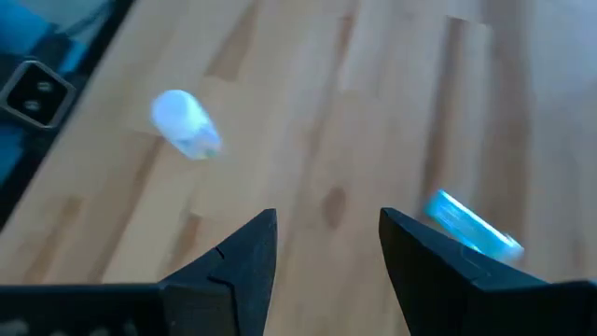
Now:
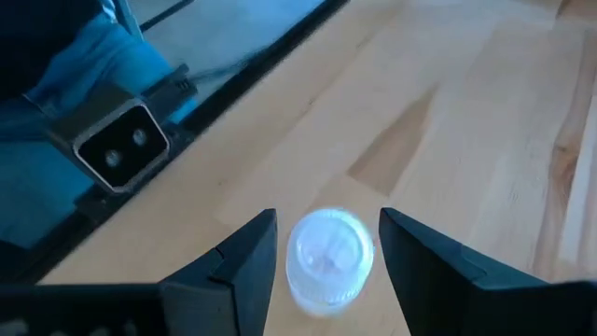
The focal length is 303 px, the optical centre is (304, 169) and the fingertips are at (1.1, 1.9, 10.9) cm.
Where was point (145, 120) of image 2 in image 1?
[43, 75]
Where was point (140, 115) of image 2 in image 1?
[37, 71]
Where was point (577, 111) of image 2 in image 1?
out of view
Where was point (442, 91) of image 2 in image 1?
out of view
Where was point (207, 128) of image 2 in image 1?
[96, 69]
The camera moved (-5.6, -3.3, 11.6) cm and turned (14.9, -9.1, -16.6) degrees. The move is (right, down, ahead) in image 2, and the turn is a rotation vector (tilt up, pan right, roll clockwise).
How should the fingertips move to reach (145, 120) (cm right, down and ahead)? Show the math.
Same point in image 1: (43, 75)
Lens distortion: small, but the parallax is too slight for a reliable depth
Depth by eye ~ 17.4 cm
Right of the camera = (x - centre x) * depth / focal length = (145 - 304) * 17.4 / 303 = -9.1 cm
Down from the camera = (y - centre y) * depth / focal length = (120 - 169) * 17.4 / 303 = -2.8 cm
Offset = (right, down, depth) - fingertips = (-9.1, -2.8, 17.4) - (1.1, 1.9, 10.9) = (-10.2, -4.7, 6.5) cm
Is that point where the fingertips would close? no
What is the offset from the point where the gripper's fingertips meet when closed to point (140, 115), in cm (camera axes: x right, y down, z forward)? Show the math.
Same point in image 1: (37, 71)
Lens distortion: small, but the parallax is too slight for a reliable depth
Depth by eye ~ 17.0 cm
Right of the camera = (x - centre x) * depth / focal length = (140 - 304) * 17.0 / 303 = -9.2 cm
Down from the camera = (y - centre y) * depth / focal length = (115 - 169) * 17.0 / 303 = -3.0 cm
Offset = (right, down, depth) - fingertips = (-9.2, -3.0, 17.0) - (1.1, 1.9, 10.9) = (-10.3, -4.9, 6.1) cm
Is that point where the fingertips would close? no
